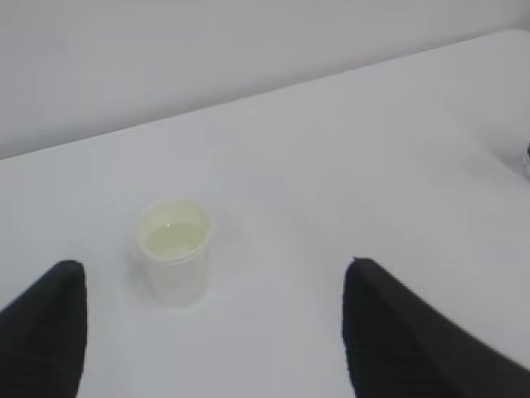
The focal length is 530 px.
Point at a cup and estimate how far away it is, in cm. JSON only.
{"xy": [175, 227], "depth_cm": 49.1}
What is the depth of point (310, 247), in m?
0.556
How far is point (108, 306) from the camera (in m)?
0.516
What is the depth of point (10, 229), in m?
0.599
